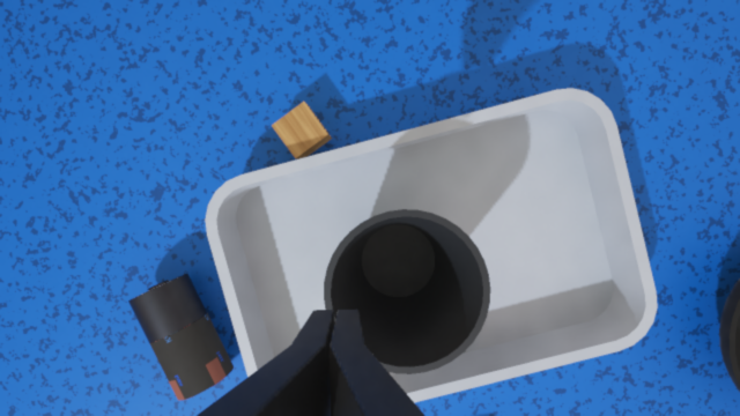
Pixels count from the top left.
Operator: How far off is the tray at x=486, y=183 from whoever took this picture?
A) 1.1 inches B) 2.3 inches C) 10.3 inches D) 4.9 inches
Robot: C
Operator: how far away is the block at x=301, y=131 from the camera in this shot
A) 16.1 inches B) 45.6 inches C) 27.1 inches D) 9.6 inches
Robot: D
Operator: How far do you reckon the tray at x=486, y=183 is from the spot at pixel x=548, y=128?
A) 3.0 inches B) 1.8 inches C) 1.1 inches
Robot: B
